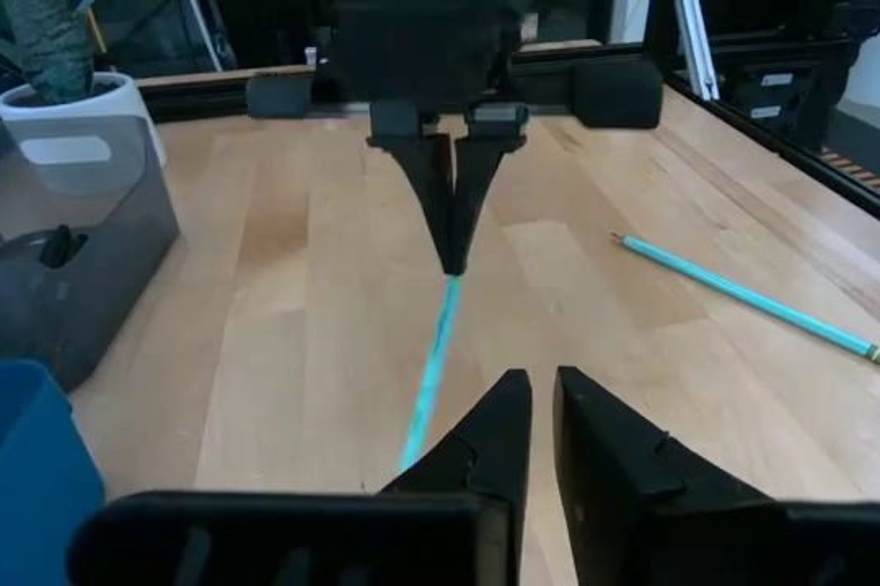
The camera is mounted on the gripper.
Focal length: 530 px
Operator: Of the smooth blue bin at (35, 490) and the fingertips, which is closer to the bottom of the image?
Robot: The smooth blue bin at (35, 490).
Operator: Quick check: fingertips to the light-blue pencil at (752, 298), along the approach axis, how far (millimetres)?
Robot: 204 mm.
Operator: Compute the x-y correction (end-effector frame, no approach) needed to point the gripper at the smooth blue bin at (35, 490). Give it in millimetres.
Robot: Left 170 mm / down 71 mm.
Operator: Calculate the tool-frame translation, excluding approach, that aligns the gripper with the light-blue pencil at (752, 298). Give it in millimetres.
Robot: Right 148 mm / down 54 mm.
